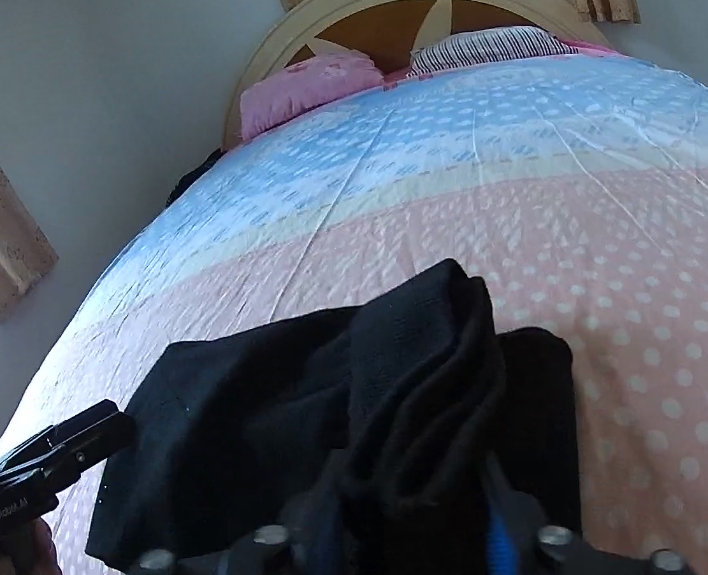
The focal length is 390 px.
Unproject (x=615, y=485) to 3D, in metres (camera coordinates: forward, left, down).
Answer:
(0.117, -0.105, 0.077)

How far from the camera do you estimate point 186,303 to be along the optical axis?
1.521ft

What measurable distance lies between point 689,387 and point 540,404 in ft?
0.271

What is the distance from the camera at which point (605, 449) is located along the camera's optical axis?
0.426 ft

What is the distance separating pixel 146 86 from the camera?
182.4 cm

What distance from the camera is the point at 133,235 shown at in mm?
1858

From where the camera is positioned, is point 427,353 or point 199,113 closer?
point 427,353

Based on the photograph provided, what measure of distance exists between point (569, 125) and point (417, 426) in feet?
1.772

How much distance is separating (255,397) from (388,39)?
1805mm

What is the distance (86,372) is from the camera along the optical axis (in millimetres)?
478

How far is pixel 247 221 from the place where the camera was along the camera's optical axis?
0.585 metres

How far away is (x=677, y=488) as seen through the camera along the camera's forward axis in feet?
0.331

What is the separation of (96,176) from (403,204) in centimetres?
194.9

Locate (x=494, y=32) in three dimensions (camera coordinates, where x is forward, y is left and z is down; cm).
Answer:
(123.1, -49.0, -103.6)

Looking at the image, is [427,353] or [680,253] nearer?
[427,353]

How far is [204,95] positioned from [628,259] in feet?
7.190

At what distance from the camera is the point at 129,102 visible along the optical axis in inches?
74.08

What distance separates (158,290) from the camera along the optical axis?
56.0cm

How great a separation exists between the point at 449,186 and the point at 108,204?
76.22 inches

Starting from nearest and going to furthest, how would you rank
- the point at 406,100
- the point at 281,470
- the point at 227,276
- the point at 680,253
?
the point at 281,470 → the point at 680,253 → the point at 227,276 → the point at 406,100

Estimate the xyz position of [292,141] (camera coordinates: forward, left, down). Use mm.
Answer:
(1012, 173, -401)

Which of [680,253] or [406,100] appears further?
[406,100]

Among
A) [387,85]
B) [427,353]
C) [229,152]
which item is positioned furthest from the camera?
[229,152]
